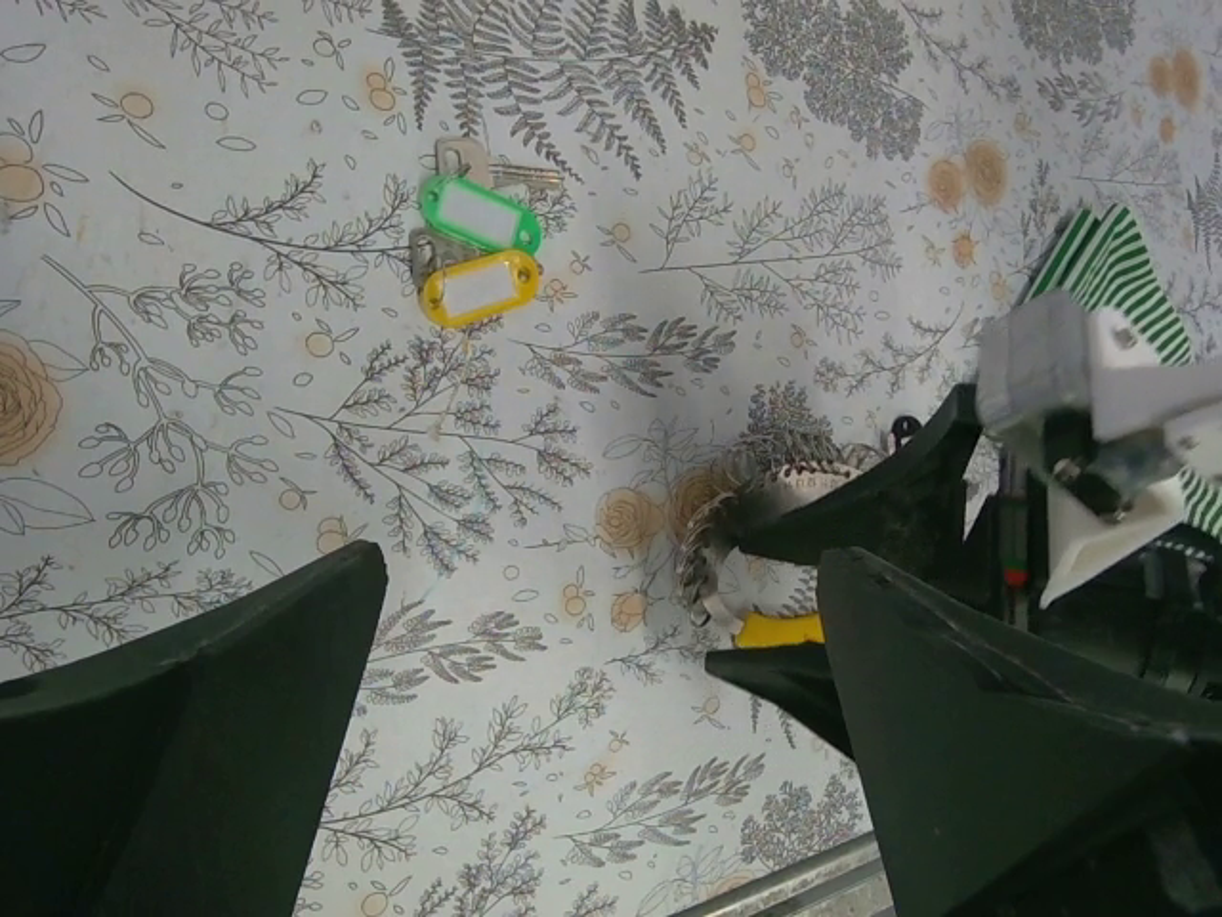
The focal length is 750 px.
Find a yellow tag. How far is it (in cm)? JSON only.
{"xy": [472, 291], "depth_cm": 28.1}
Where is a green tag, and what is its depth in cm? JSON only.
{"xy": [461, 209], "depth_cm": 27.9}
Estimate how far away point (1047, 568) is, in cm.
21.4
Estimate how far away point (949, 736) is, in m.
0.09
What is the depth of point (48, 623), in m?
0.22
